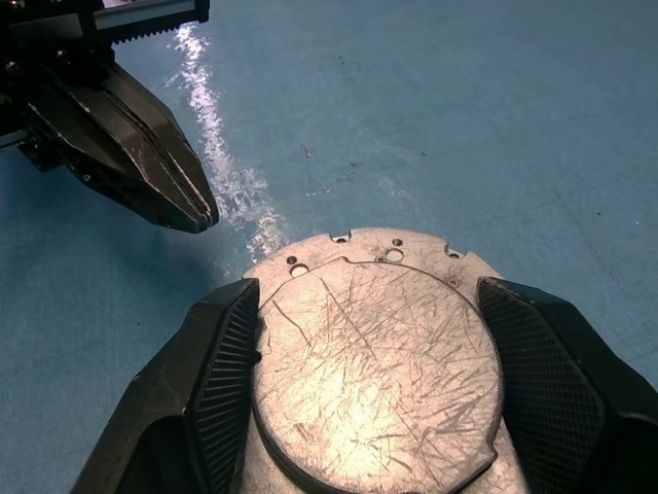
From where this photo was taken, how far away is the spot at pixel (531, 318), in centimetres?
7.8 cm

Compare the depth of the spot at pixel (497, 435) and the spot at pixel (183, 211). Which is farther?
the spot at pixel (183, 211)

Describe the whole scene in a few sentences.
A scratched, pale metallic round piece with a flange that has small holes sits between two black ribbed gripper fingers at the bottom of the view. Behind it is a worn blue surface with a whitish scuffed streak. At the upper left, another black mechanical part with a toothed strip reaches into view.

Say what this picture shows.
It shows a scratched round metal piece between black ribbed gripper fingers over a blue surface, with another black mechanical part at the upper left.

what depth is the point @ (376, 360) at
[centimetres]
8.9 cm

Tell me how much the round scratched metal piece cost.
Can't tell from the photo.

